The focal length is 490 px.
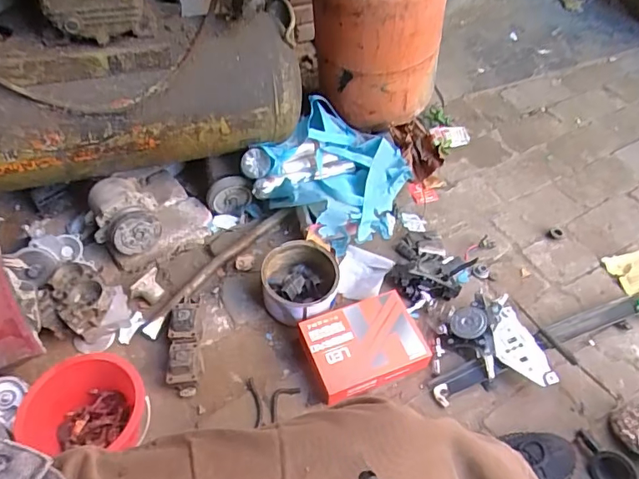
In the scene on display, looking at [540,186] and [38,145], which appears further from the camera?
[540,186]

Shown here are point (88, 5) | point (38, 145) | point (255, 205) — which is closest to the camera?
point (88, 5)

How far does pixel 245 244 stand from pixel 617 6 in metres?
1.792

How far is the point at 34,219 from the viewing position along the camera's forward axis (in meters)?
1.087

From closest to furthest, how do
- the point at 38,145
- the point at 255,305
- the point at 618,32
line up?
1. the point at 38,145
2. the point at 255,305
3. the point at 618,32

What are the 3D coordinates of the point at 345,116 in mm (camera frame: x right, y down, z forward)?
(67, -321, 1288)

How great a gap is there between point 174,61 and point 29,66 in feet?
0.771

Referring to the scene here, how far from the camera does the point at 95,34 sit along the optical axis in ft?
2.669

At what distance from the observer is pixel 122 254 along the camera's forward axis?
3.354 ft

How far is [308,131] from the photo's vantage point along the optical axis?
3.932ft

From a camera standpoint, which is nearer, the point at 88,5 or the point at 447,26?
the point at 88,5

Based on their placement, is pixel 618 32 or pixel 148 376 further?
pixel 618 32

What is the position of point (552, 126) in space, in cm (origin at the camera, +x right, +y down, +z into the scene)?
(67.0, -32.6, 142.7)

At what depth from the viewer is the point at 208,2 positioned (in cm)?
111.0

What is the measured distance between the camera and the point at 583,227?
1182 millimetres

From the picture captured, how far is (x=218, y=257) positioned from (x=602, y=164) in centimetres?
102.4

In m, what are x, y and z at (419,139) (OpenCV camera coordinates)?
(0.254, -0.253, 1.254)

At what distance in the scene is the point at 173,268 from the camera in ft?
3.478

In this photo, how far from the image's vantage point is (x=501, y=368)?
0.916 m

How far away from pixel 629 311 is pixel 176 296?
0.912 meters

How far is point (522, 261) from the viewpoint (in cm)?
110.3

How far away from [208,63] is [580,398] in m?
0.924

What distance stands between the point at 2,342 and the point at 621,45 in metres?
1.987
